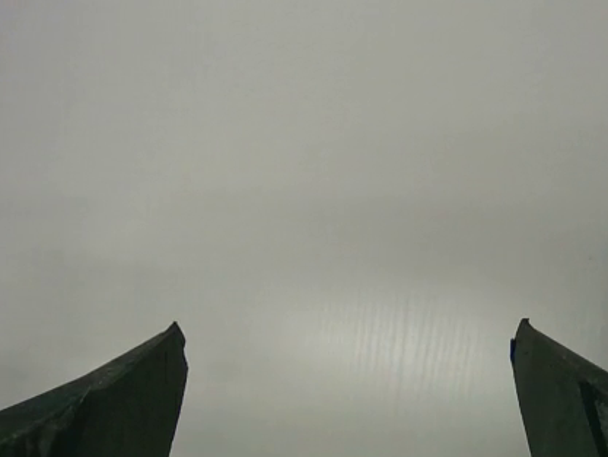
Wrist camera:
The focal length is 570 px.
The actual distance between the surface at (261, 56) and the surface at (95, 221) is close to 21.9 centimetres.
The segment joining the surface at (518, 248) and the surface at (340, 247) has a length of 12.7 centimetres.
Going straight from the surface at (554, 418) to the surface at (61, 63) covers 67.8 centimetres.
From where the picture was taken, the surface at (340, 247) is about 41.3 centimetres away.
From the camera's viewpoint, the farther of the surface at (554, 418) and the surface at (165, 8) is the surface at (165, 8).
